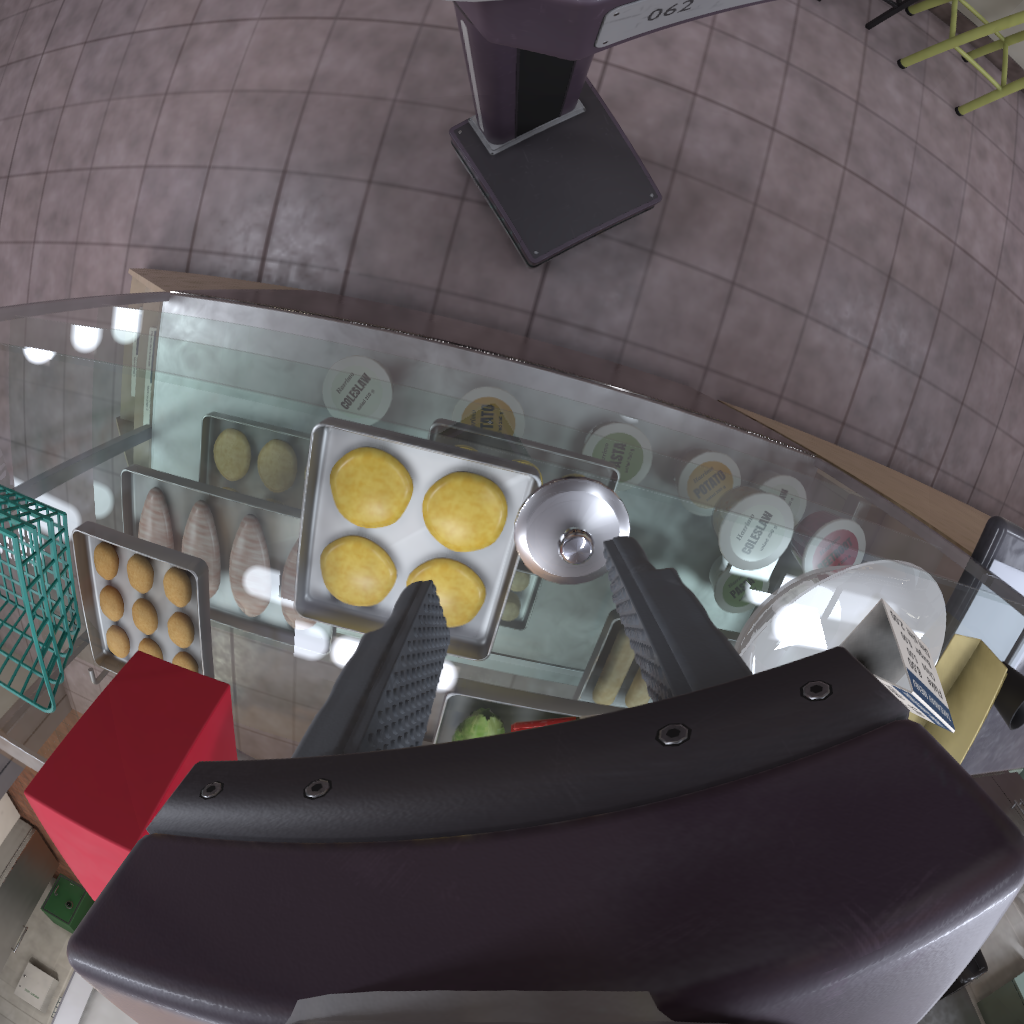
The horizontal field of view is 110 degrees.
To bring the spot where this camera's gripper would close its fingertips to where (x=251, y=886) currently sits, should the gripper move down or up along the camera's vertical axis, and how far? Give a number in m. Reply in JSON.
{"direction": "down", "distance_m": 0.017}

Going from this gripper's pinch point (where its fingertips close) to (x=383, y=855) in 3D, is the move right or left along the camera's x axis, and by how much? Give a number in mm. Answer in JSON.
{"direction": "left", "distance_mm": 19}

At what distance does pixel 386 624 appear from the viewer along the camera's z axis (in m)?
0.151

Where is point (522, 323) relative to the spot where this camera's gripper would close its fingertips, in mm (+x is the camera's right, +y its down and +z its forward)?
(27, -589, 1333)

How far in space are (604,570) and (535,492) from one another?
64 millimetres

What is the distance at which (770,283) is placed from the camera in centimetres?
145.0

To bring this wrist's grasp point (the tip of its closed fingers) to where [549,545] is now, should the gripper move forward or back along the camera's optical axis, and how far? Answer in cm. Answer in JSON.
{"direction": "forward", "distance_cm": 11.9}

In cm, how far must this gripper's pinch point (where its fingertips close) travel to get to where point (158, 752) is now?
28.9

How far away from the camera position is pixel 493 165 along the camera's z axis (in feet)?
3.713

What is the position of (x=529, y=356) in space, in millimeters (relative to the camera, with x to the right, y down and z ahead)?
(31, -272, 901)

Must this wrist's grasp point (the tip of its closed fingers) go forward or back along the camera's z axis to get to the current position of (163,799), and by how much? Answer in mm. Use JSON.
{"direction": "forward", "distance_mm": 64}

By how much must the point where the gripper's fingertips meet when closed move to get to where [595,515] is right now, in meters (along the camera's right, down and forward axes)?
(0.043, -0.026, 0.113)

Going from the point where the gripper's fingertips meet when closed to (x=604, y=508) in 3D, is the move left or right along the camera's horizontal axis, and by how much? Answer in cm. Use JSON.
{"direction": "right", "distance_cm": 4.8}

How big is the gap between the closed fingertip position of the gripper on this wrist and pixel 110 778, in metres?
0.301

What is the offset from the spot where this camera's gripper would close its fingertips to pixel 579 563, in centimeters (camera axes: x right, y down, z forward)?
(3.2, 0.0, 10.4)

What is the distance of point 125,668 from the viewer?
325 mm

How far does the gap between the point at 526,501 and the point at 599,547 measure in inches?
1.99

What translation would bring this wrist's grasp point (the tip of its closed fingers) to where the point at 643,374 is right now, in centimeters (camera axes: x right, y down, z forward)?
(35.6, -40.4, 120.9)

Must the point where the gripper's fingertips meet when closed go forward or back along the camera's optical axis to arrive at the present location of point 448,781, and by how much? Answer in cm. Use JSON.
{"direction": "back", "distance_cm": 12.0}

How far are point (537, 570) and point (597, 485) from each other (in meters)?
0.062
